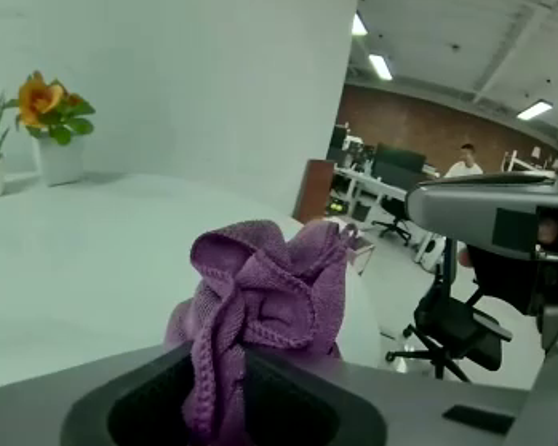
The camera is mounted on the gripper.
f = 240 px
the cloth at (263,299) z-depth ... 10.5 cm.
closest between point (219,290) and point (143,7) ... Point (219,290).
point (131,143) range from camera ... 45.4 cm.
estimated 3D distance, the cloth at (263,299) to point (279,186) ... 102.4 cm.
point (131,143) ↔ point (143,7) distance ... 29.9 cm.
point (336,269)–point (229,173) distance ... 72.1 cm.
